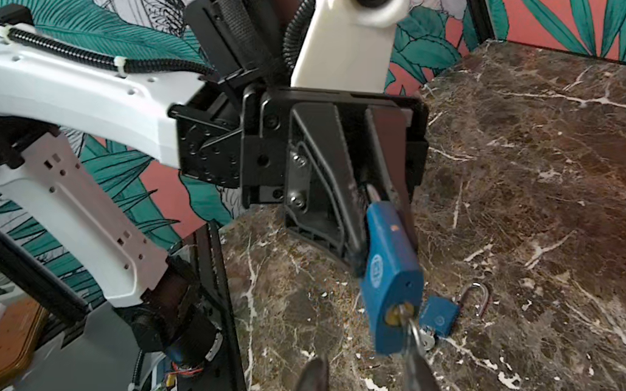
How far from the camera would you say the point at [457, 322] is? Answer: Approximately 0.45 metres.
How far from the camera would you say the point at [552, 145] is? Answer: Approximately 0.55 metres.
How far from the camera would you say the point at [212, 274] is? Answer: Approximately 0.75 metres.
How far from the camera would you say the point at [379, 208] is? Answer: Approximately 0.15 metres.
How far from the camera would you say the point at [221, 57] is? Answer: Approximately 0.28 metres.
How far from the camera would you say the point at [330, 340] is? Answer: Approximately 0.52 metres.
